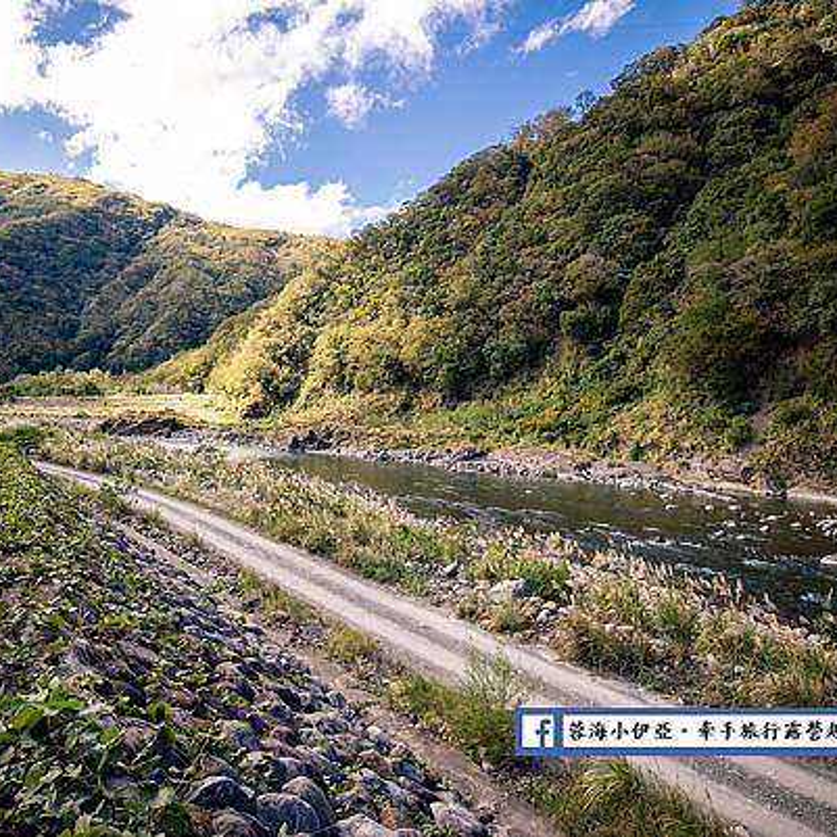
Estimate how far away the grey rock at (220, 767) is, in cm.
369.7
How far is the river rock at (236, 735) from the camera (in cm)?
478.1
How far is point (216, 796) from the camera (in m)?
3.299
